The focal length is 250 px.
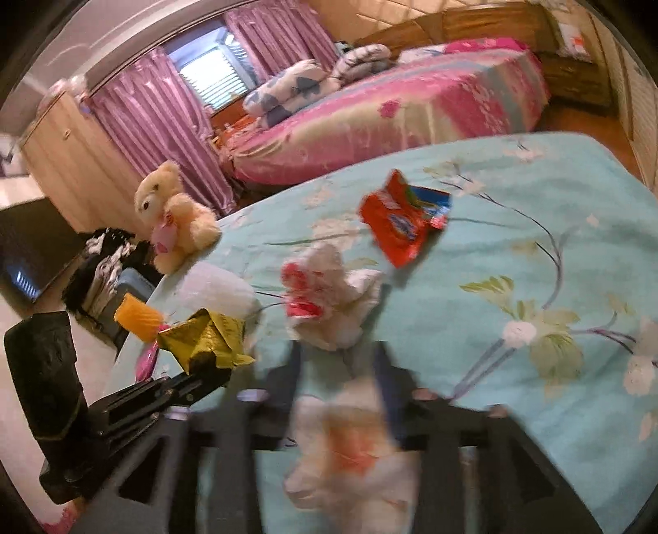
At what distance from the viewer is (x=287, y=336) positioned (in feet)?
0.560

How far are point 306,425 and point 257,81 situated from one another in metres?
2.757

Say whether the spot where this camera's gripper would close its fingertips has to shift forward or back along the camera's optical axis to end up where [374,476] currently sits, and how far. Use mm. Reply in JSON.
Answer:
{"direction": "back", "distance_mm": 40}

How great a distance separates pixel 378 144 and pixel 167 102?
201.7cm

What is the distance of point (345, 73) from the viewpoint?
1286 mm

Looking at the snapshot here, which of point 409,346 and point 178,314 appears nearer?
point 409,346

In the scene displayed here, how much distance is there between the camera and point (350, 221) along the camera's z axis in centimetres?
22.2

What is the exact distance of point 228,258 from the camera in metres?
0.311

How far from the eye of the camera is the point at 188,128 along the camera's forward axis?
153.0 cm

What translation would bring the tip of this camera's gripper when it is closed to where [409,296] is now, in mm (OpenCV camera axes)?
(42, -30, 14)

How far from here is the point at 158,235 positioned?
36.4 centimetres

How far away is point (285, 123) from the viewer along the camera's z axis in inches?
40.28

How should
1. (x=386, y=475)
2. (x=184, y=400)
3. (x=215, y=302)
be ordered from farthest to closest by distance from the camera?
(x=215, y=302) → (x=184, y=400) → (x=386, y=475)

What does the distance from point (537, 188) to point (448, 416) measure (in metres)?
0.177

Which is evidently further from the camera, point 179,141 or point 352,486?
point 179,141

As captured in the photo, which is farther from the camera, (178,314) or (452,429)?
(178,314)

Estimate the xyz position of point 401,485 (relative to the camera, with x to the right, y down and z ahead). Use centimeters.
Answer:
(2.9, 8.6, 8.0)

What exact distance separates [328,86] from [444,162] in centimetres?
137.4

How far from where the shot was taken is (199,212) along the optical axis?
1.268 ft

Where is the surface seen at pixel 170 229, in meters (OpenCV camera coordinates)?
(-0.286, -0.096, 0.370)

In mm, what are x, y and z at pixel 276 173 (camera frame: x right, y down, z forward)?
(-260, -496, 1044)

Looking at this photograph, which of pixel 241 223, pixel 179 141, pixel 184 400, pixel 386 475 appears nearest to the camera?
pixel 386 475

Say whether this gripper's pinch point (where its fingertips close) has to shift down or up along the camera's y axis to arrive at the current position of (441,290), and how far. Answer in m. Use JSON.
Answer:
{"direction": "up", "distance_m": 0.033}

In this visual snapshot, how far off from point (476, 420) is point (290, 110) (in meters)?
1.557

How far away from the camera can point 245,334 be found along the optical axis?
193mm

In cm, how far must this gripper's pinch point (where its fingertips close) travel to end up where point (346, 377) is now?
1.4

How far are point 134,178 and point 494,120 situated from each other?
188.3 centimetres
